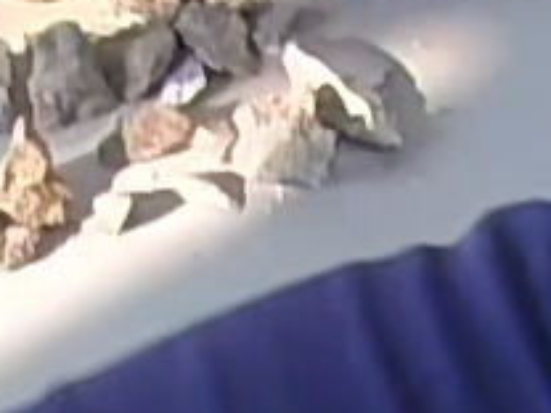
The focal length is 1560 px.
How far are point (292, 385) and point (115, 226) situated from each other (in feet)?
1.285

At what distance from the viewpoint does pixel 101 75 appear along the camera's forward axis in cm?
68.3

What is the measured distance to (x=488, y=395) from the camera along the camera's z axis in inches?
9.65

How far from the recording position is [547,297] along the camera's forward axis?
0.252 meters

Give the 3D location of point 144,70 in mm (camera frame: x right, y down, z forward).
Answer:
(-59, -61, 699)

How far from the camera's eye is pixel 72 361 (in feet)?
1.978

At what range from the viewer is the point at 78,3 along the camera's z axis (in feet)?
2.468

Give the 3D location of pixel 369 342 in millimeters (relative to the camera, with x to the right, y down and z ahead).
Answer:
(15, 22, 254)

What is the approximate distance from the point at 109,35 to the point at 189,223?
0.446 ft

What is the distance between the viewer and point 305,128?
0.655 metres

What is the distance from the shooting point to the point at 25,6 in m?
0.748

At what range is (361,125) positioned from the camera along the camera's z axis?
0.682 meters

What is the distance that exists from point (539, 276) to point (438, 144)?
0.448 meters

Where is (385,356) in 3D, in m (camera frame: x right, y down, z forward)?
(0.018, 0.024, 0.252)

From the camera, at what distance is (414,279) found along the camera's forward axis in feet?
0.856

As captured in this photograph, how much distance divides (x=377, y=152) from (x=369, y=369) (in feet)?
1.405

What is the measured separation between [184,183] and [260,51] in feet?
0.346

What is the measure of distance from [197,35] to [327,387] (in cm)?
47.8
